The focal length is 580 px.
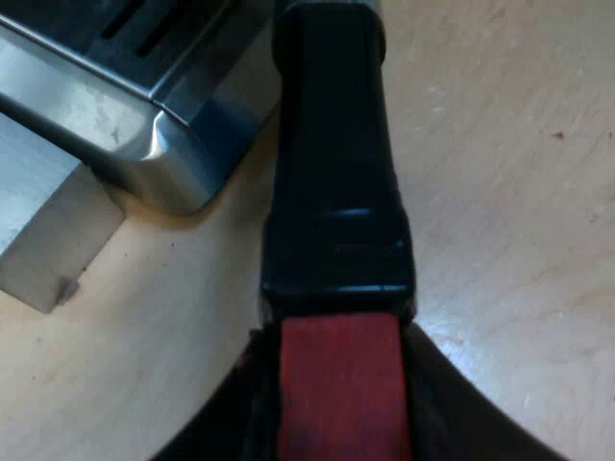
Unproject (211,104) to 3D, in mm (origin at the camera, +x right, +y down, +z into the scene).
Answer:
(-38, -52, 215)

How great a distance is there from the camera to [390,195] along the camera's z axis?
10.3 centimetres

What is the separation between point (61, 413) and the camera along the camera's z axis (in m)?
0.222

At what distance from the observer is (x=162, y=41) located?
8.46 inches

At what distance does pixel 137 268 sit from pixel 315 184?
0.518 ft

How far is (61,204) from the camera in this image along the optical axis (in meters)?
0.206

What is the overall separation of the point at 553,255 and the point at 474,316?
4.4 cm

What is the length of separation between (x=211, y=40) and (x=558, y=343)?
0.582 ft

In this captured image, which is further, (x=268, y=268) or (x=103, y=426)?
(x=103, y=426)

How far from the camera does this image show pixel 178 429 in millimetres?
220

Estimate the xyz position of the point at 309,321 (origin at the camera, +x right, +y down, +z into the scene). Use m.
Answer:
(-0.001, 0.012, 0.094)

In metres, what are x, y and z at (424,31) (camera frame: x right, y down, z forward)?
(0.053, -0.105, 0.287)

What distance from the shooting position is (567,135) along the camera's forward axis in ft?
0.872

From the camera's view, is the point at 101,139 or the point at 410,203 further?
the point at 410,203

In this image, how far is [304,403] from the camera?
0.088m

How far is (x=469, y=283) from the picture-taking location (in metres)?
0.241

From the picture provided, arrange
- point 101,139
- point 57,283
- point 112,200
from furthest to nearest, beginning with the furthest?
point 112,200 → point 57,283 → point 101,139

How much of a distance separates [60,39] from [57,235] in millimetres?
72

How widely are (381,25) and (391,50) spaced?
16.3 cm

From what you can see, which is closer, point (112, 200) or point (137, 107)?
point (137, 107)

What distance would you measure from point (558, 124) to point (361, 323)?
0.214 metres

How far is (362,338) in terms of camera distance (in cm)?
9.3

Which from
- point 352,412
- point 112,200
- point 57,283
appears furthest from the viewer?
point 112,200
